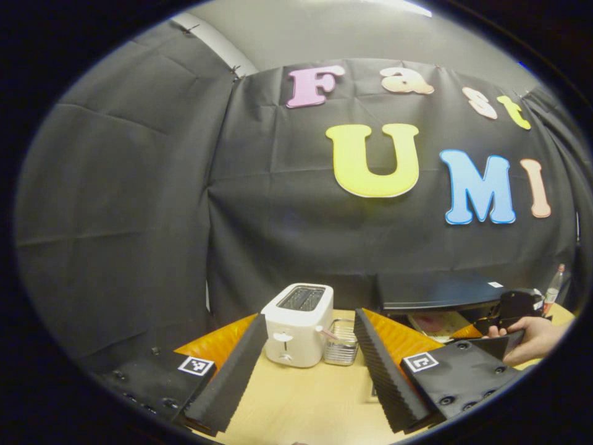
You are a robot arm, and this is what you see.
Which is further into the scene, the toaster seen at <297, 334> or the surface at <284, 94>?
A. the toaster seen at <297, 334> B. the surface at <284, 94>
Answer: B
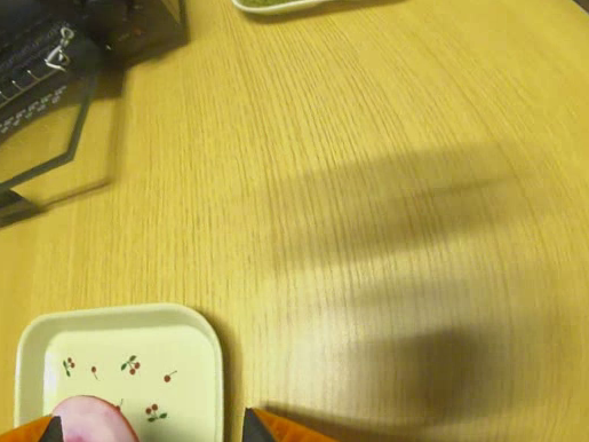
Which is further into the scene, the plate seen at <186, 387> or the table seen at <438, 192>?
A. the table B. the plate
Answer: A
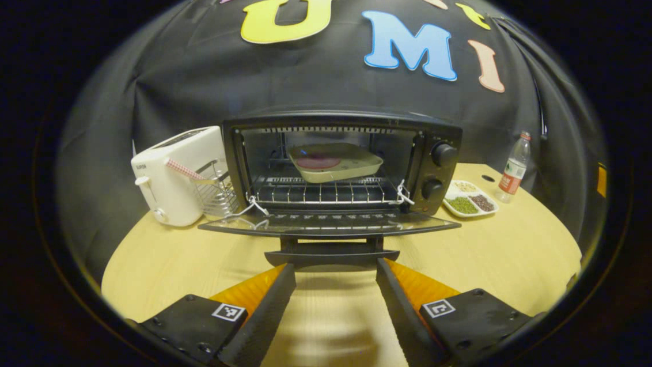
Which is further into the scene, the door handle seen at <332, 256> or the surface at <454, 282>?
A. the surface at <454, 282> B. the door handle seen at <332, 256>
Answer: A
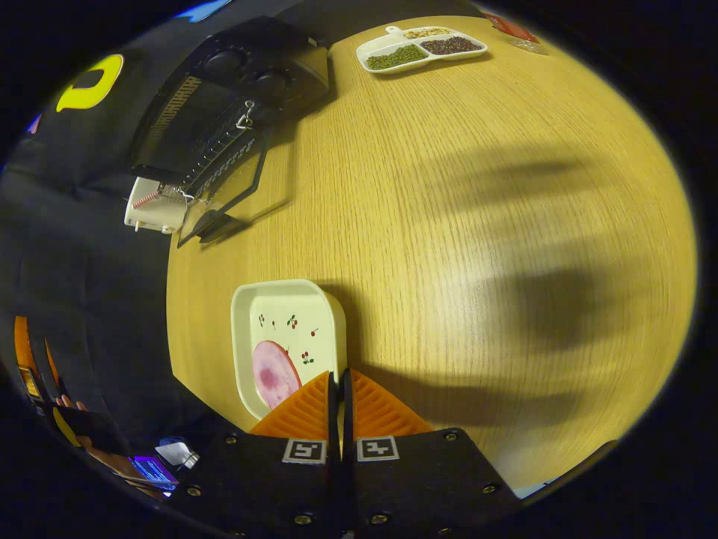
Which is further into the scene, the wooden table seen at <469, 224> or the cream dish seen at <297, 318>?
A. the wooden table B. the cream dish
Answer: B
